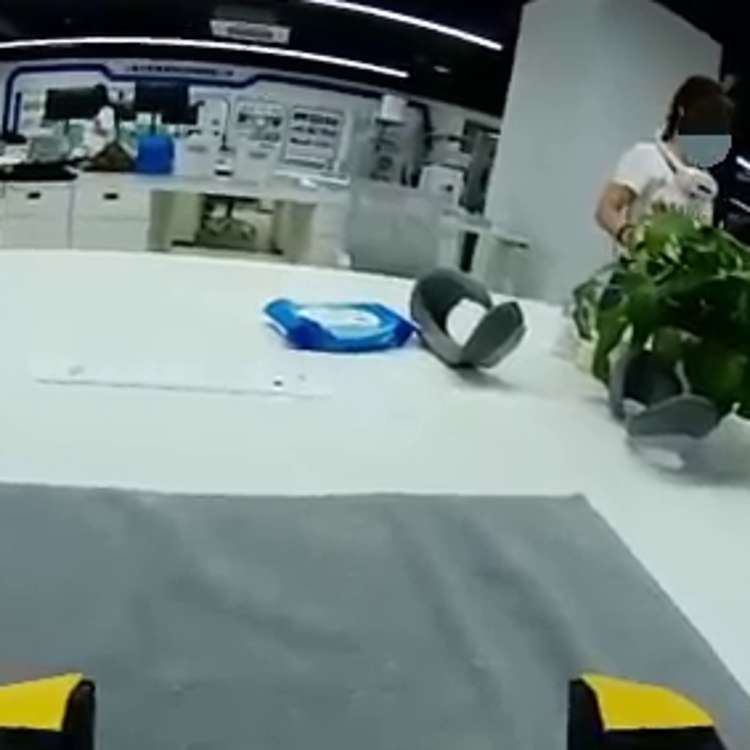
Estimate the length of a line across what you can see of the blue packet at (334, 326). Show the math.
Actual size ~ 18.5 cm
Edge pixels: (273, 325), (414, 329)
Size in the image = sqrt((414 - 273)**2 + (329 - 325)**2) = 141 px
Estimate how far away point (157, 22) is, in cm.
489.8
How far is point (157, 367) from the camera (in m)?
0.549
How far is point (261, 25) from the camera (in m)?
5.070
